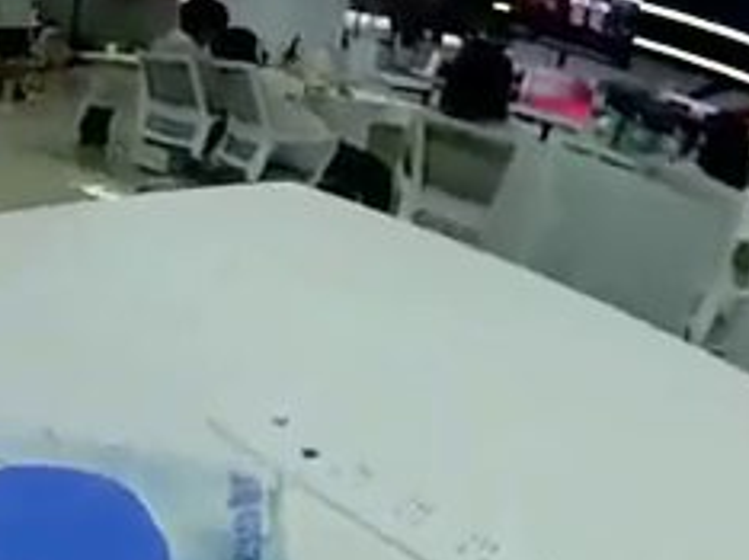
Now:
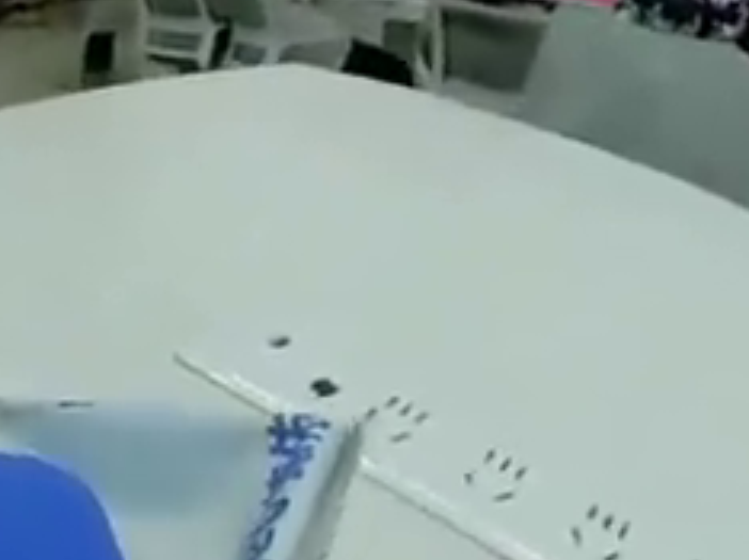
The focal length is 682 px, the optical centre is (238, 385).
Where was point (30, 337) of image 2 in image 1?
[110, 402]
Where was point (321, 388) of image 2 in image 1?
[307, 454]
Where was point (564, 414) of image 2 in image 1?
[465, 479]
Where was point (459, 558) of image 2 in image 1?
[386, 554]
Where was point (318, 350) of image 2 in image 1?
[308, 429]
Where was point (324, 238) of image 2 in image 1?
[310, 348]
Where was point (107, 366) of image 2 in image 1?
[166, 427]
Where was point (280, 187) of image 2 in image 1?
[277, 303]
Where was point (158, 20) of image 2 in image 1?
[157, 106]
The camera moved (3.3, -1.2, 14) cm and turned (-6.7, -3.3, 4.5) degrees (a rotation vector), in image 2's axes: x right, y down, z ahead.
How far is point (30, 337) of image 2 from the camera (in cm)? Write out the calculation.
In image 1: (110, 402)
Lens distortion: too large to triangulate
Depth ≈ 27.8 cm
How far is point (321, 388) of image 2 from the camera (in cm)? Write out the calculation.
In image 1: (307, 454)
Lens distortion: small
Corrected for the turn = (307, 454) rotated by (6.7, 3.3, -4.5) degrees = (349, 367)
Shift in x = 349 − 321 = 28 px
Pixels from centre = 349 − 238 = 111 px
Depth = (focal length × move right − pixels from centre × move ahead) / shift = (682 × 3.3 − 111 × 14) / 28 = (2250.6 − 1554) / 28 = 696.6 / 28 = 24.9 cm
